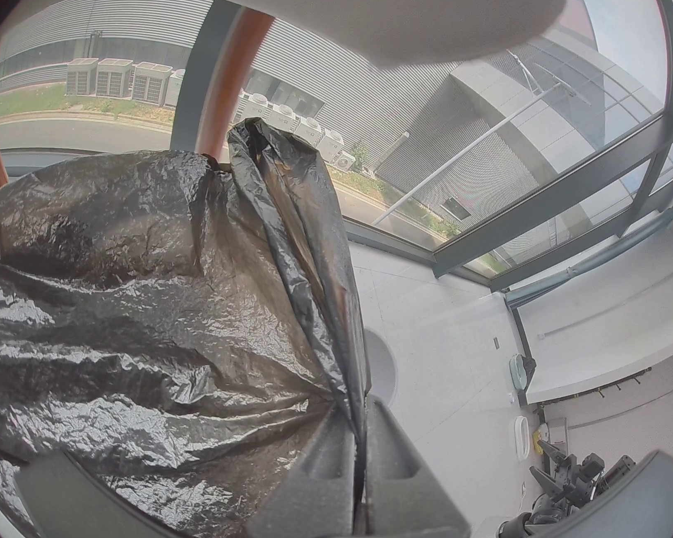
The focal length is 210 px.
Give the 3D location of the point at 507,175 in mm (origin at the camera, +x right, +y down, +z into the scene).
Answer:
(792, -459, 793)

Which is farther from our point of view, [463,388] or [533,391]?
[533,391]

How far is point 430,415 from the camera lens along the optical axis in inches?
30.85

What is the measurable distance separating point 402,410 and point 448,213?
37.89 inches

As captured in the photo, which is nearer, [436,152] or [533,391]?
[436,152]

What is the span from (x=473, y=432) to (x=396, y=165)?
1.490 m

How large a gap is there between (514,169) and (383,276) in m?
0.818

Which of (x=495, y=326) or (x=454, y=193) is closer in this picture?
(x=454, y=193)

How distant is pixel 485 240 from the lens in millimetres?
1104

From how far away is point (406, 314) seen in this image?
98.7cm

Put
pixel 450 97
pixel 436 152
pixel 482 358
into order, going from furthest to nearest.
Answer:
pixel 482 358
pixel 436 152
pixel 450 97

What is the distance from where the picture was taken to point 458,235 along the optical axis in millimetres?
1223

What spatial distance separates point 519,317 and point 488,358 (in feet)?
5.773

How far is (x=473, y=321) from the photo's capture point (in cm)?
145.0

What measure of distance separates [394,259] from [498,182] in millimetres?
663

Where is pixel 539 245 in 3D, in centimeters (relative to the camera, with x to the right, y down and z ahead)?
(199.5, -27.9, 159.6)

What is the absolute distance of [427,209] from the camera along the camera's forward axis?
99.3 cm

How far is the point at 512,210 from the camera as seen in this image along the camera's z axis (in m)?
0.980

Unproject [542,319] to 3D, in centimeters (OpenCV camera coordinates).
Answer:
(288.4, 65.4, 218.3)

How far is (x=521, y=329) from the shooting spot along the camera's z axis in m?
2.379

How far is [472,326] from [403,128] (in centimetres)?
145.0

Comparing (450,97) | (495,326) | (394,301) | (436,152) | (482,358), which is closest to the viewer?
(450,97)

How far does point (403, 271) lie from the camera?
1.142 meters
